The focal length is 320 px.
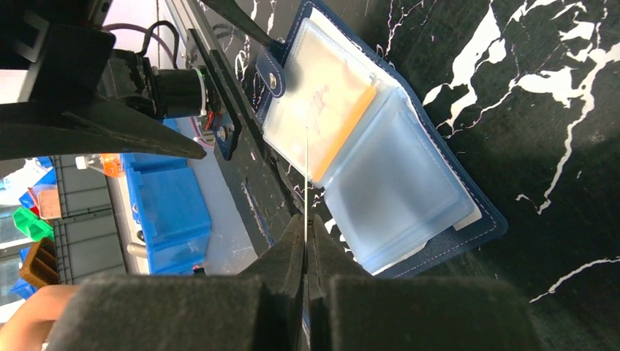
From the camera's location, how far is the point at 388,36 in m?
0.165

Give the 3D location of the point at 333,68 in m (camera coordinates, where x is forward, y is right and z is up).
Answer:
(0.171, 0.013, 0.060)

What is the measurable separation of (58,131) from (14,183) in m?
2.804

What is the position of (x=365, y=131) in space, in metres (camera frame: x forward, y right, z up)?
(0.180, 0.031, 0.027)

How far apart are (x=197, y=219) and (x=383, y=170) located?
466mm

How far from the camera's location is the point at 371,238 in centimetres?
19.3

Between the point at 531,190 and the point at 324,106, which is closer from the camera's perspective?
the point at 531,190

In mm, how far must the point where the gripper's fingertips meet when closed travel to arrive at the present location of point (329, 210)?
96

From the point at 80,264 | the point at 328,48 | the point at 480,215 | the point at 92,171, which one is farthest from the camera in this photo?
the point at 92,171

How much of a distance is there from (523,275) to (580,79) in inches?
3.07

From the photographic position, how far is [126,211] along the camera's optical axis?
2.212 meters

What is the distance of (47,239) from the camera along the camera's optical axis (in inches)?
75.63

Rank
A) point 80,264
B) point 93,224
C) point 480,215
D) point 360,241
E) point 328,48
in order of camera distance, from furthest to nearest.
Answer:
point 93,224 > point 80,264 > point 360,241 > point 328,48 > point 480,215

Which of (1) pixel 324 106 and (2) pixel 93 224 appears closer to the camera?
(1) pixel 324 106

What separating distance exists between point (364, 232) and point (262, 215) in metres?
0.188

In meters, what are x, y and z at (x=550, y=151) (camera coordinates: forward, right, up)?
(0.114, 0.087, 0.010)

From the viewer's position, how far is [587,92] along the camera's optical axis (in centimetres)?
10.2

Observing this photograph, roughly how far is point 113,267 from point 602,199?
241.3 cm

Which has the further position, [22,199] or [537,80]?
[22,199]

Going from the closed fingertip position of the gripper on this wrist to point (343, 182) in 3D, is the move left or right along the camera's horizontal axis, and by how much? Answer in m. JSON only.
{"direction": "right", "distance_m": 0.029}

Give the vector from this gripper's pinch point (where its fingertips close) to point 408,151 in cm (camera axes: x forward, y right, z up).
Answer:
(0.9, 5.7, 3.1)

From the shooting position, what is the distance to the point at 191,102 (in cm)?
40.1

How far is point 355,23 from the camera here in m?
0.183

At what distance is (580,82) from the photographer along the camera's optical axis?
103mm

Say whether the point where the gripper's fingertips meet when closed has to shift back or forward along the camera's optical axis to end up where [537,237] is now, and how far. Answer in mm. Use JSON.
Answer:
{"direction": "back", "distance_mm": 26}

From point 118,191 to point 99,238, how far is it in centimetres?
35.9

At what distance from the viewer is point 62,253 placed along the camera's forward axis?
1935mm
